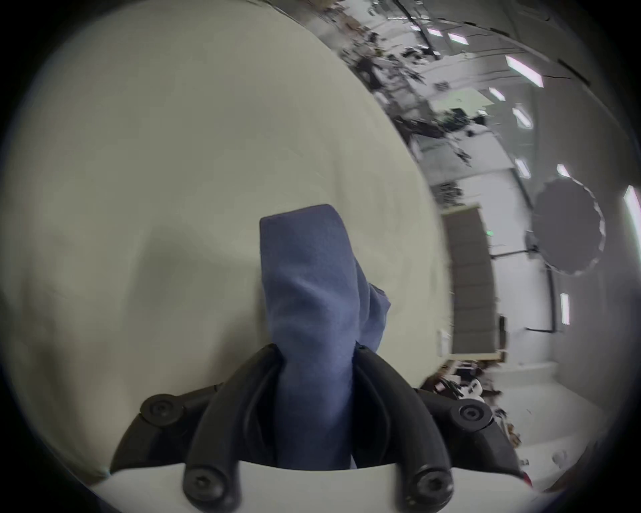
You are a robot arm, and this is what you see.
In camera coordinates, the spot at (408, 138) has a depth of 203.7 cm.
The range from the camera to the spot at (458, 278) is 115.3 cm.
When the spot at (180, 284) and the spot at (286, 129) are compared by camera distance, the farther is the spot at (286, 129).
For the spot at (232, 158) versus the spot at (186, 165), the deeper object is the spot at (232, 158).
Straight-line distance, the spot at (408, 138) to the spot at (235, 286): 277.9 cm.
The spot at (235, 286) is at a depth of 14.9 cm.
